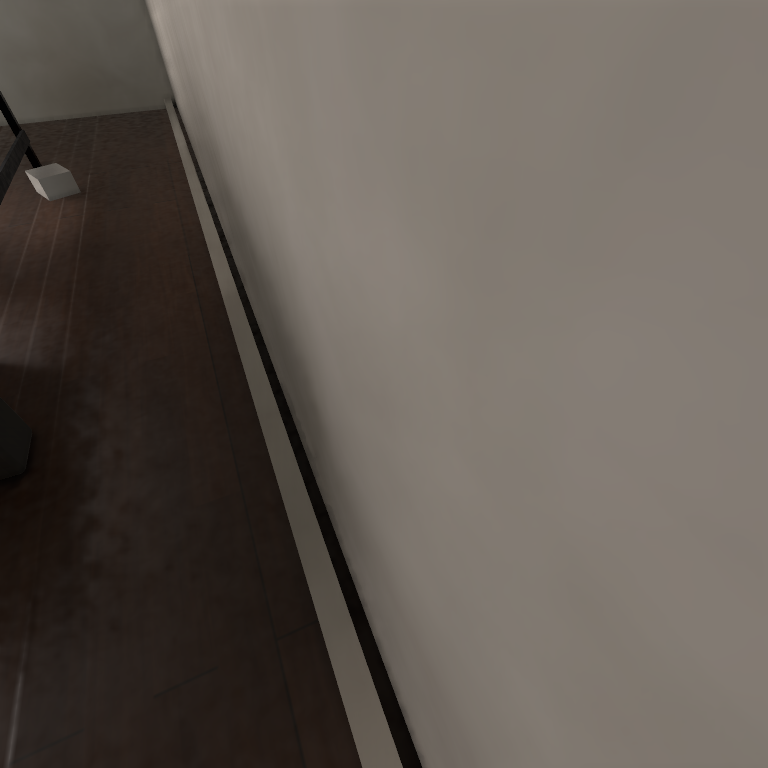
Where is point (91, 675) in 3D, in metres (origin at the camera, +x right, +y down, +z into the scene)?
(-0.677, 0.675, 0.972)

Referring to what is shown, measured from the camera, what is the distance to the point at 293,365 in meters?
0.877

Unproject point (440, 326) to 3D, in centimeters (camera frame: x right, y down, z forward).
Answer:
(2.4, -2.5, 18.2)

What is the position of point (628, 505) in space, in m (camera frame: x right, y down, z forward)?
(0.064, 0.032, 0.110)

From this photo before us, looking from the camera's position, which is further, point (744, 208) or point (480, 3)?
point (480, 3)

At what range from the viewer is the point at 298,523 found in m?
1.133

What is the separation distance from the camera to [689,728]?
11.4 cm

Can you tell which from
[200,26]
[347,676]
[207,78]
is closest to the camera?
[200,26]

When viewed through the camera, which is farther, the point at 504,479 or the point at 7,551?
the point at 7,551

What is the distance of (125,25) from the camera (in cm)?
396.2

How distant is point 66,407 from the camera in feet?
5.071

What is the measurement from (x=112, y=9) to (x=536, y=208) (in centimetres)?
566.2

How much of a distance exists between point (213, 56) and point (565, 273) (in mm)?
732

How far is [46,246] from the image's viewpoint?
7.856ft

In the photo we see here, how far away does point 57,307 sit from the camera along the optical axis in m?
1.982

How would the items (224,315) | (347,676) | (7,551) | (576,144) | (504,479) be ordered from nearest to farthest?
(576,144)
(504,479)
(347,676)
(7,551)
(224,315)

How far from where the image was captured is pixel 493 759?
1.035 ft

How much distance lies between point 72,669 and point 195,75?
1436 mm

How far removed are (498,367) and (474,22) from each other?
0.323ft

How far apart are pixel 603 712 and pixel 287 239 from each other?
47.6cm

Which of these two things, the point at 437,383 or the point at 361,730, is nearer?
the point at 437,383

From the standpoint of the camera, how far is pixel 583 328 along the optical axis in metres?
0.107

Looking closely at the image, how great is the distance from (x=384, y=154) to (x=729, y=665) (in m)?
0.202
